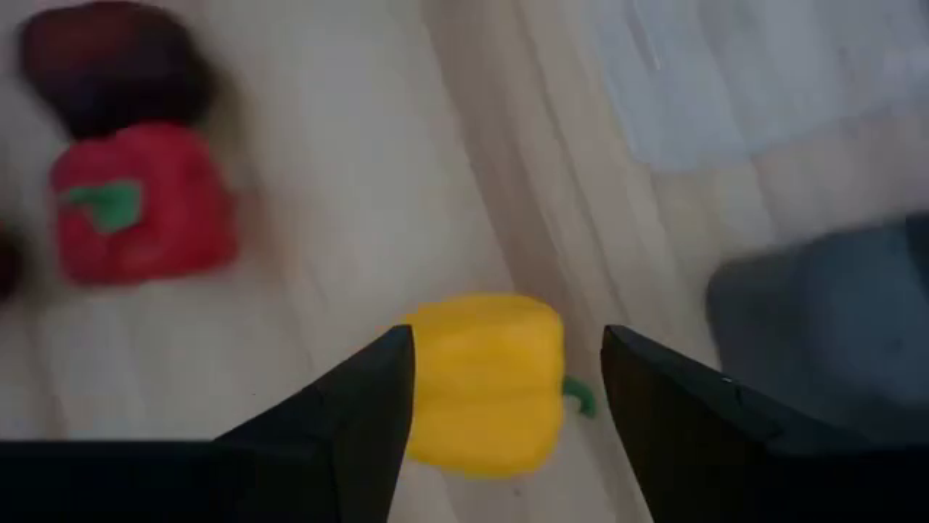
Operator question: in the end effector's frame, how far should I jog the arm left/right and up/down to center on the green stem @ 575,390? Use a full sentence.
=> The gripper should go 1.7 inches to the right and 3.6 inches down.
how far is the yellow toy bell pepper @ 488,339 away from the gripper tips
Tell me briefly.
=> Roughly 2.7 inches.
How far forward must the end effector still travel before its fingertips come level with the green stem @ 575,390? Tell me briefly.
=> 4.4 inches or so.
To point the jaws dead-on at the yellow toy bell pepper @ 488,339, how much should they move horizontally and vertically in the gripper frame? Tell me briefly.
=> You'd move 0.1 inches to the left and 1.3 inches down.
